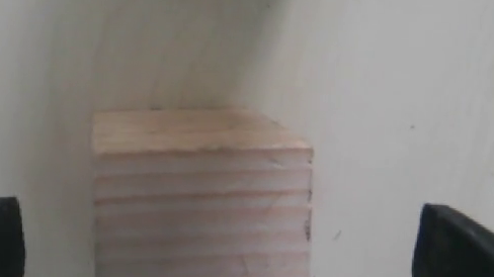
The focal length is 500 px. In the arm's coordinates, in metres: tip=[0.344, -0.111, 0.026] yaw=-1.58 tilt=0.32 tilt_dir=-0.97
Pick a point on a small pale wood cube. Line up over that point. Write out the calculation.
Small pale wood cube: pixel (203, 190)
Where the gripper would land: (227, 237)
Error right in the image ≈ -0.007 m
Error up in the image ≈ 0.014 m
Image right, in the arm's axes = (cos(yaw), sin(yaw)) = (cos(-1.58), sin(-1.58)) = (-0.009, -1.000)
Image up, in the arm's axes = (-sin(yaw), cos(yaw)) = (1.000, -0.009)
Move = error right × image right + error up × image up = -0.007 × (-0.009, -1.000) + 0.014 × (1.000, -0.009) = (0.014, 0.007) m
Goal = tip + move = (0.344, -0.111) + (0.014, 0.007) = (0.358, -0.104) m
Distance to move = √(0.014² + 0.007²) = 0.016 m
Lined up before moving (within 0.02 m)? 0.016 < 0.02, so yes
